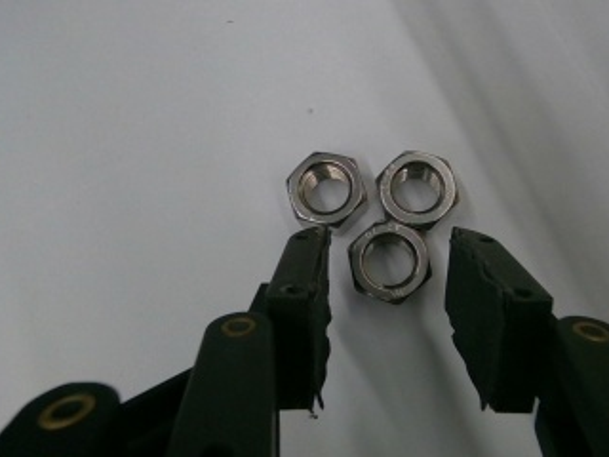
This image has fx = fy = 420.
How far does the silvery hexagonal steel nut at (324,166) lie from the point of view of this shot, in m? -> 0.119 metres
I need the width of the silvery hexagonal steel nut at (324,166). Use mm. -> 22 millimetres
